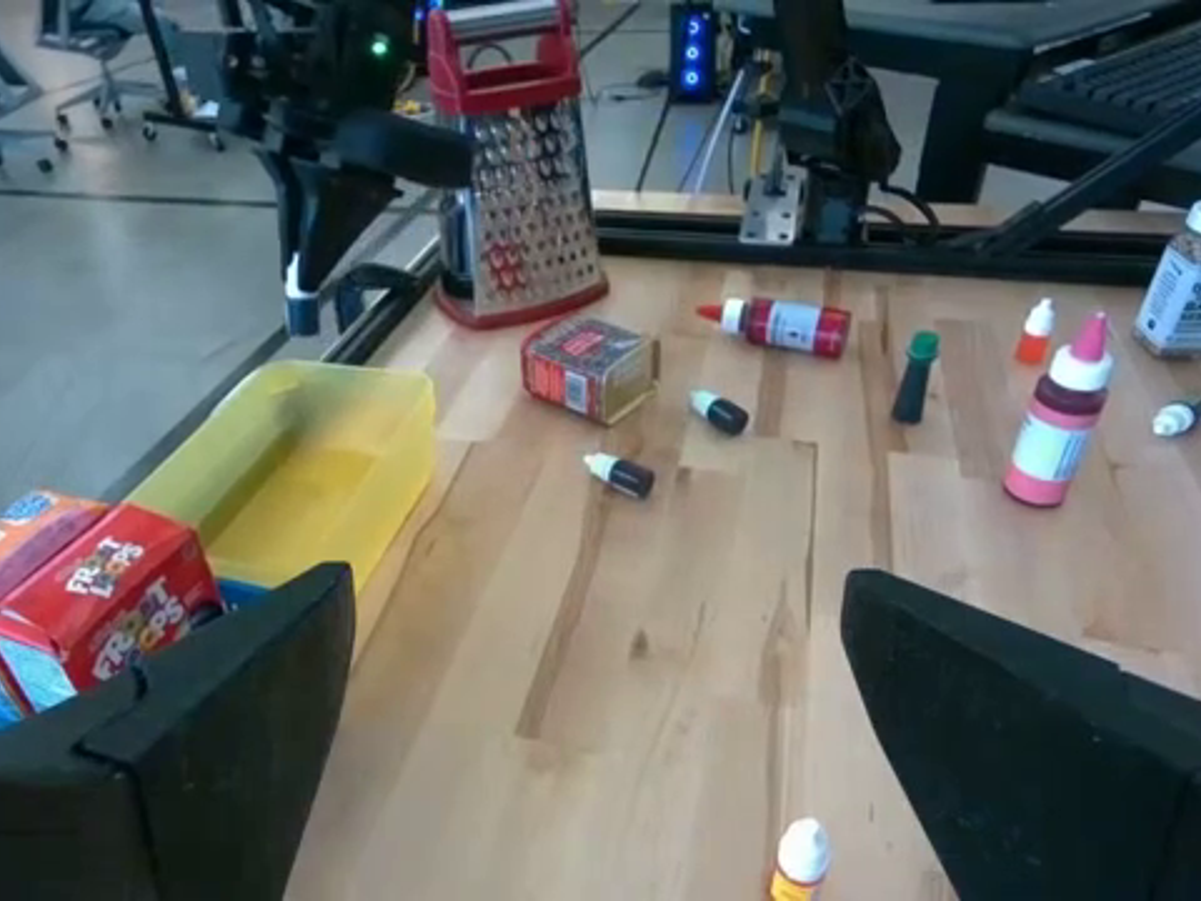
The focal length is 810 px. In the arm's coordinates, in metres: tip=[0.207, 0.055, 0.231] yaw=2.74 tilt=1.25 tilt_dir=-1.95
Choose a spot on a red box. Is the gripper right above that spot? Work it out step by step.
Red box: at (111, 601)
Where the gripper would land: below the picture
Error right in the picture ≈ -0.178 m
Error up in the picture ≈ 0.130 m
Picture right, in the arm's axes = (cos(yaw), sin(yaw)) = (cos(2.74), sin(2.74)) = (-0.920, 0.391)
Picture up, in the arm's axes = (-sin(yaw), cos(yaw)) = (-0.391, -0.920)
Move = error right · picture right + error up · picture up = -0.178 · (-0.920, 0.391) + 0.130 · (-0.391, -0.920) = (0.113, -0.189) m
Target = tip + move = (0.207, 0.055) + (0.113, -0.189) = (0.320, -0.134) m
Length of the move = √(0.113² + (-0.189)²) = 0.220 m
Lined up (within 0.02 m)? 0.220 ≥ 0.02, so no
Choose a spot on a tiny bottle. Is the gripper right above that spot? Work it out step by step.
Tiny bottle: at (1067, 396)
Where the gripper would land: below the picture
Error right in the picture ≈ 0.241 m
Error up in the picture ≈ 0.252 m
Picture right, in the arm's axes = (cos(yaw), sin(yaw)) = (cos(2.74), sin(2.74)) = (-0.920, 0.391)
Picture up, in the arm's axes = (-sin(yaw), cos(yaw)) = (-0.391, -0.920)
Move = error right · picture right + error up · picture up = 0.241 · (-0.920, 0.391) + 0.252 · (-0.391, -0.920) = (-0.320, -0.138) m
Target = tip + move = (0.207, 0.055) + (-0.320, -0.138) = (-0.113, -0.083) m
Length of the move = √((-0.320)² + (-0.138)²) = 0.348 m
Lined up (within 0.02 m)? 0.348 ≥ 0.02, so no
